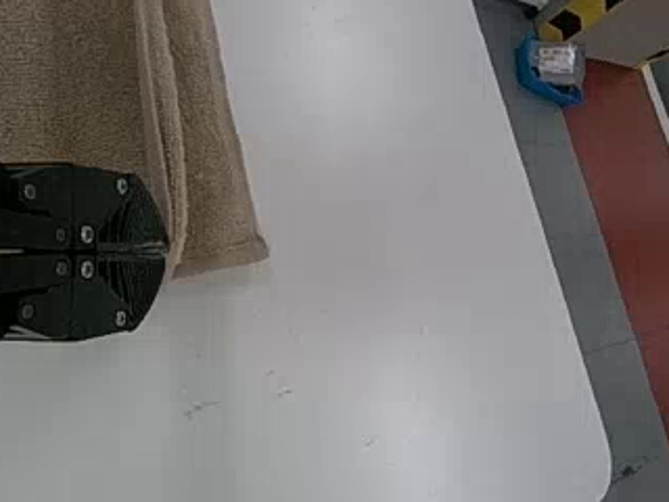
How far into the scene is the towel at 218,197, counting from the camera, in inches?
10.7
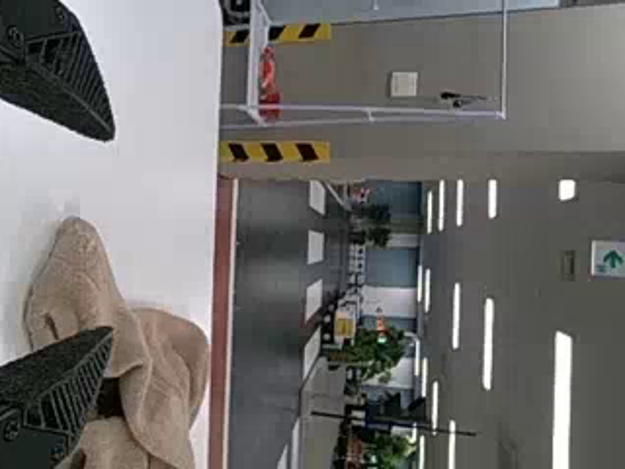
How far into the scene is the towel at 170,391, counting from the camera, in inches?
15.5
